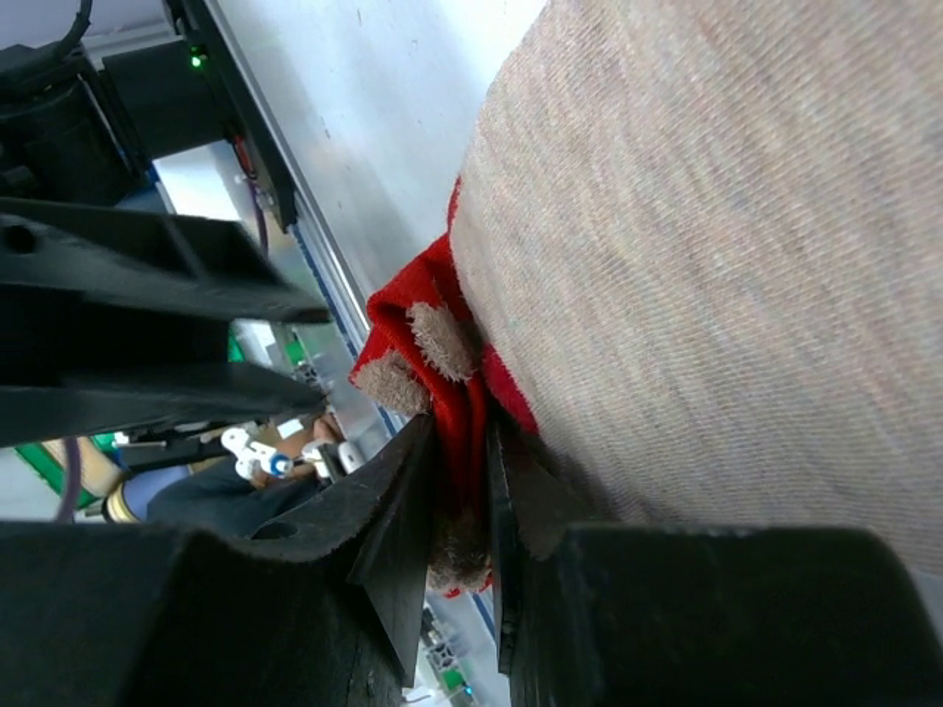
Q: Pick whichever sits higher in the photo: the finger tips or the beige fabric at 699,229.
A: the beige fabric at 699,229
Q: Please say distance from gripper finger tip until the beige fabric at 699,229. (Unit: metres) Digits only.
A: 0.095
